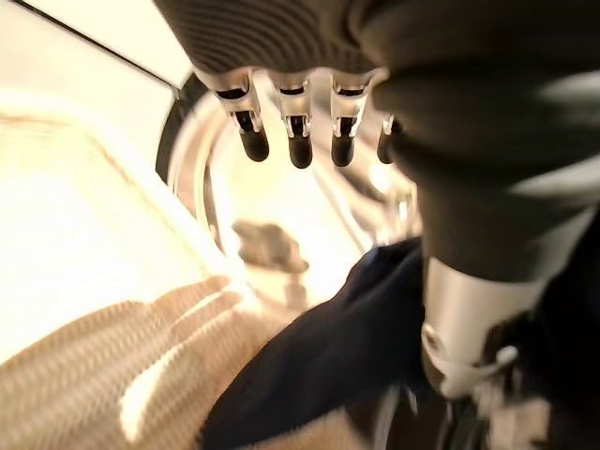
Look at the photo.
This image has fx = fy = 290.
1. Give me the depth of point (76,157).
23.7 centimeters
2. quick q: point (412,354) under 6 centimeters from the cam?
Nope
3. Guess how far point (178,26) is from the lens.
7.2 centimeters
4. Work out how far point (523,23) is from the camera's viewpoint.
4.0 centimeters
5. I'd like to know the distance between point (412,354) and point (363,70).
11.4 centimeters
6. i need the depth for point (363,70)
7.6 centimeters
